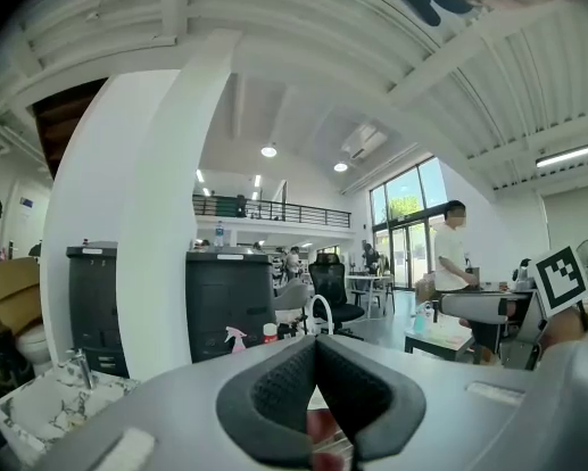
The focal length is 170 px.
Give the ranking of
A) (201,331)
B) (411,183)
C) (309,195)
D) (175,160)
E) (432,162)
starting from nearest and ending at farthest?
(175,160)
(201,331)
(432,162)
(411,183)
(309,195)

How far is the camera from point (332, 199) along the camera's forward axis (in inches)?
292.56

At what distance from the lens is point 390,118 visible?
1.374 meters

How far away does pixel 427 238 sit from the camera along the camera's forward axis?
177.50 inches

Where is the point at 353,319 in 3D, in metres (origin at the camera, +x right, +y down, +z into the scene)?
(0.619, 0.895, 1.627)

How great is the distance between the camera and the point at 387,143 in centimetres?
520.4

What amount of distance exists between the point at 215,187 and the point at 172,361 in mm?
6831

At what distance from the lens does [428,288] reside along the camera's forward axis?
3572 millimetres

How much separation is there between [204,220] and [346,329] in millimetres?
5497

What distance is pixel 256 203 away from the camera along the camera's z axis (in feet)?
21.790

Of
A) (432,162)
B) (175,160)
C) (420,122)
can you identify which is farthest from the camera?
(432,162)

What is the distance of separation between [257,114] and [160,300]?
251.15 inches

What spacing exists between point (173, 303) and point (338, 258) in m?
1.992

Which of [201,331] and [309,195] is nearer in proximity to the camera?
[201,331]

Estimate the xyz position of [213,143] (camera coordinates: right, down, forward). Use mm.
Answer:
(-3050, -3421, 5905)

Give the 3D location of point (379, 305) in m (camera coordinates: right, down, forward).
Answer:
(1.770, 1.463, 3.125)

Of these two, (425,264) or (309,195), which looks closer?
(425,264)

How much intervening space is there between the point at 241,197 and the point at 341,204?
4.279 m

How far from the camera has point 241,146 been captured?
244.63 inches

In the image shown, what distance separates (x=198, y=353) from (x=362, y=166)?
7.277 meters

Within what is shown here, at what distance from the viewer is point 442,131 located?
1505 millimetres

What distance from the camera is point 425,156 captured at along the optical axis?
4409 mm

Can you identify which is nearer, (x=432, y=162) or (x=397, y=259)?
(x=432, y=162)
